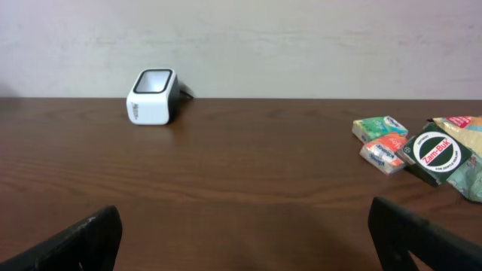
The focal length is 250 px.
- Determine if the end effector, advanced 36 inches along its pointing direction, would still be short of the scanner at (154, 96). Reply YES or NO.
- NO
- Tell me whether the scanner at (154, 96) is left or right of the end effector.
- left
